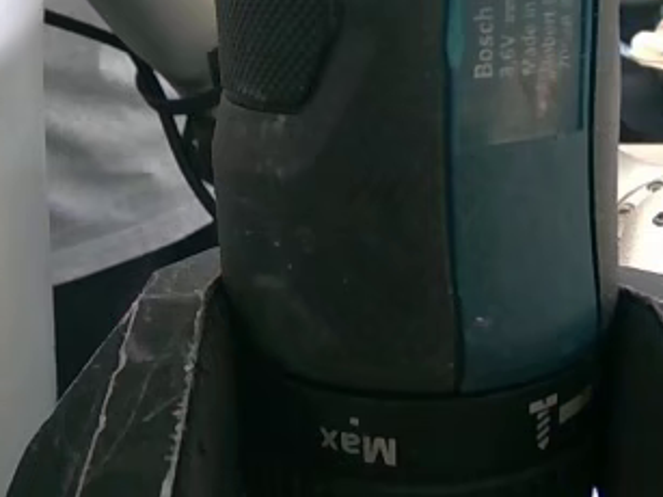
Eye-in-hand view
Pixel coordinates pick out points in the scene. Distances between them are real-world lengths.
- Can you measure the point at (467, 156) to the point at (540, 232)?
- Roughly 1.0 centimetres
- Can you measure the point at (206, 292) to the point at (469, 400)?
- Roughly 2.6 centimetres
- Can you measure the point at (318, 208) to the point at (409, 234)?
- Roughly 0.8 centimetres
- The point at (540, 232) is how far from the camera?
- Roughly 7.0 centimetres
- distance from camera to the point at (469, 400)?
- Roughly 7.4 centimetres
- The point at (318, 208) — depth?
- Roughly 6.9 centimetres
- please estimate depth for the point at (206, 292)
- Roughly 8.1 centimetres
